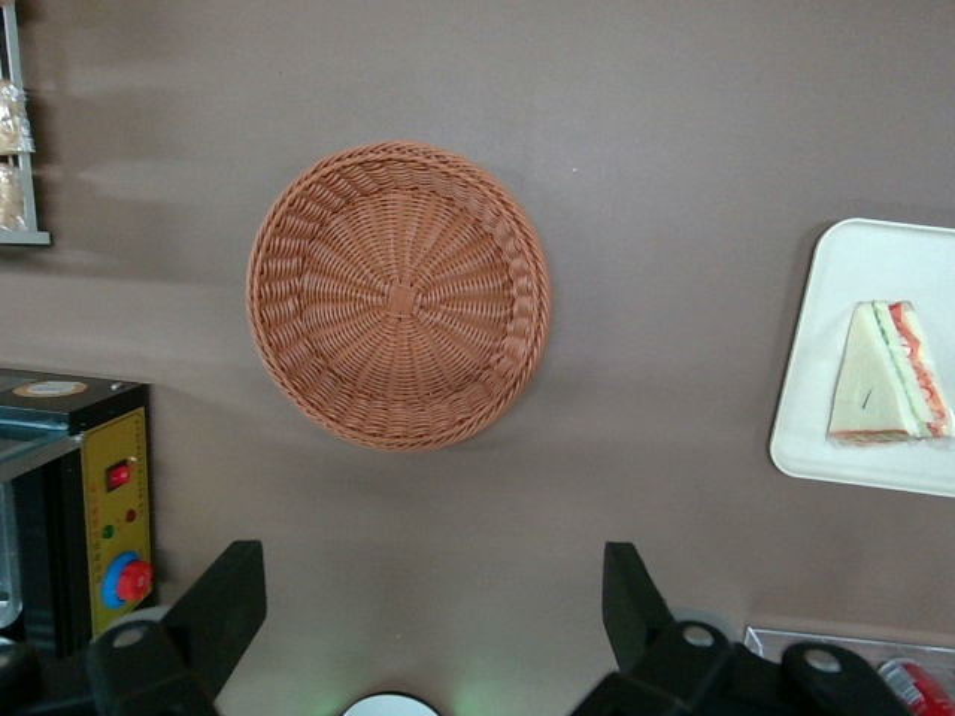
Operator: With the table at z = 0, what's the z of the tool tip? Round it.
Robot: 45 centimeters
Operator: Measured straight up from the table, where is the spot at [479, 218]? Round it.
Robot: 2 centimeters
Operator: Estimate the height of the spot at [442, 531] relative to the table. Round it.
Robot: 0 centimeters
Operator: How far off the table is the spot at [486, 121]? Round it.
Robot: 0 centimeters
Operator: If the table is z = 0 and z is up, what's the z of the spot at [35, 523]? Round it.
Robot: 13 centimeters
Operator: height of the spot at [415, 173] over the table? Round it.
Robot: 4 centimeters
